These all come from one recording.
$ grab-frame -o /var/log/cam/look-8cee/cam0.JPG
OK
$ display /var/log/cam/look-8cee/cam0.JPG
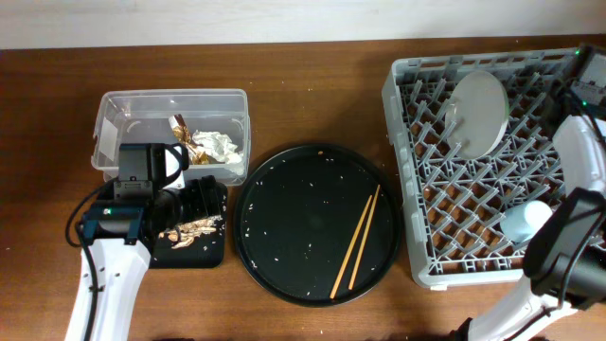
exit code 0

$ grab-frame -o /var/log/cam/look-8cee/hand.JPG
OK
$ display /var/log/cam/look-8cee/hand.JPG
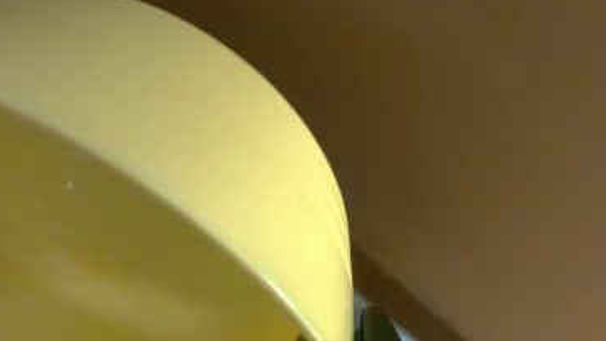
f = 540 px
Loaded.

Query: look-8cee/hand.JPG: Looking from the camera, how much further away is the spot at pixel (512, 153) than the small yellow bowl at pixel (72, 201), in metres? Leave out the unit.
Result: 0.054
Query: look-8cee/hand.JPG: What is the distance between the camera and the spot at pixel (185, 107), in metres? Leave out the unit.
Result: 0.078
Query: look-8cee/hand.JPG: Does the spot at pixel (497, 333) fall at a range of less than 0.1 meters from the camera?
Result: no
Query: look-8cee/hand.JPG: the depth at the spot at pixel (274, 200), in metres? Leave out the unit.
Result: 0.078
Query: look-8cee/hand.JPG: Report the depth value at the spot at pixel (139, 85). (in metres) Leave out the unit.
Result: 0.075
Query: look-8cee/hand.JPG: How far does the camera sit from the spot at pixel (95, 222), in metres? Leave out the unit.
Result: 0.141
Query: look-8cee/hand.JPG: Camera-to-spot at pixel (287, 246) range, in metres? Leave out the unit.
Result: 0.074
